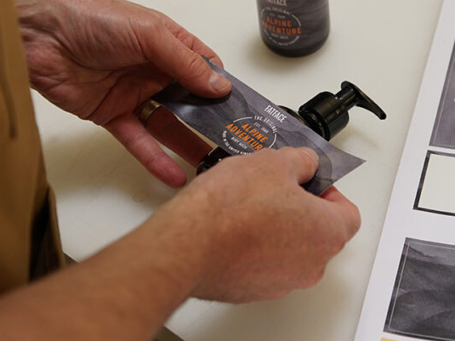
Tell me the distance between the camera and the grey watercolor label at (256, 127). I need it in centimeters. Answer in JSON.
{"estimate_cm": 78}

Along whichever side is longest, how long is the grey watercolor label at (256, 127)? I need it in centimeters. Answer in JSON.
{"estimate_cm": 13}

